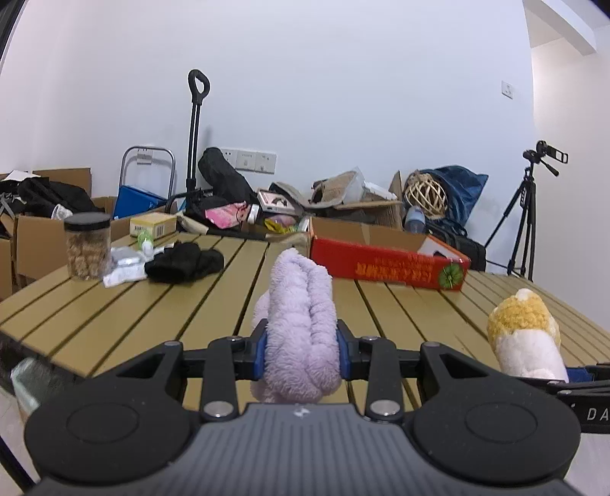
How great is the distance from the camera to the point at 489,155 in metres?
1.191

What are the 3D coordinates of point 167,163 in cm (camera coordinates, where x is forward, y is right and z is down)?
(116.8, -63.0, -43.0)

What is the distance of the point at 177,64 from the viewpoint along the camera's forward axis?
3.384 ft

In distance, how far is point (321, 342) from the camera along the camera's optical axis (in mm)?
115

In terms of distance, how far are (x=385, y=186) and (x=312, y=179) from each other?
0.336m

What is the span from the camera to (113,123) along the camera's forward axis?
1.087 metres

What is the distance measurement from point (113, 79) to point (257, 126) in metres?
0.865

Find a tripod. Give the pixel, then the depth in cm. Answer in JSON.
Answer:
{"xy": [522, 221], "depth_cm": 100.2}

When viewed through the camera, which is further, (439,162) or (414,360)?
(439,162)

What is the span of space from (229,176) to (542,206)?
1.749 metres

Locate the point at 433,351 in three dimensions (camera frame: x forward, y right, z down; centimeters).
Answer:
(8.7, 4.5, 3.3)

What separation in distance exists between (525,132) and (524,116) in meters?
0.094

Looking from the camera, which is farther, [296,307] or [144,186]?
[144,186]

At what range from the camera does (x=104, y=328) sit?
0.846 ft

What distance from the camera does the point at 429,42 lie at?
3.368 feet

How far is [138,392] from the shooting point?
59mm

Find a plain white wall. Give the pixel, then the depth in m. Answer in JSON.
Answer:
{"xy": [343, 95], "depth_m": 1.117}

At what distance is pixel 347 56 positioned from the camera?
105.8cm

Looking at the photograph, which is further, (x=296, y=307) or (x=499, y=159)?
(x=499, y=159)
